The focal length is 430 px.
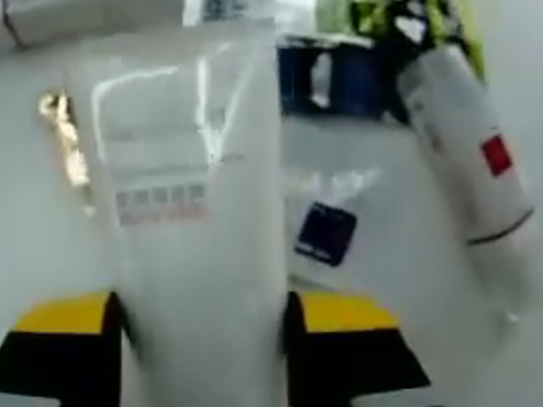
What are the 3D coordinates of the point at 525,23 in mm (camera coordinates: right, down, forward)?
(168, -100, 222)

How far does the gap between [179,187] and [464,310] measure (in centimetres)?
15.4

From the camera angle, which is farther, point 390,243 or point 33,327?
point 390,243

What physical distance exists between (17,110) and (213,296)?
0.134 metres

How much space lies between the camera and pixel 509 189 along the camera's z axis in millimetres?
159

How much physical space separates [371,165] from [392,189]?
0.56 inches

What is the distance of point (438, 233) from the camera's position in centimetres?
18.6

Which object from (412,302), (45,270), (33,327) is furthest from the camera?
(412,302)

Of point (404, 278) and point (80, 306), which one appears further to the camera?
point (404, 278)

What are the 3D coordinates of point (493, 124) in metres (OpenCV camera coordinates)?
(0.096, -0.028, 0.165)

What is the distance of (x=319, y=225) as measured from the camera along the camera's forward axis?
17.6cm

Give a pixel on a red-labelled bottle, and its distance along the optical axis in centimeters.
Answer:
(471, 158), 16.3 centimeters

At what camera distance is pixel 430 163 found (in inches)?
7.49

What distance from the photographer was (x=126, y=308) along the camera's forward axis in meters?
0.104

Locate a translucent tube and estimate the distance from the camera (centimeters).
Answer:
(177, 199), 8.8 centimeters

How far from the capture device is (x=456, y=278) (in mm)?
183

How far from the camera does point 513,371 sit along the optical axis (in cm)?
17.8

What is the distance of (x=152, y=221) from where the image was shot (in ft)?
0.294

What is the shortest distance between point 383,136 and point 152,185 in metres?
0.131
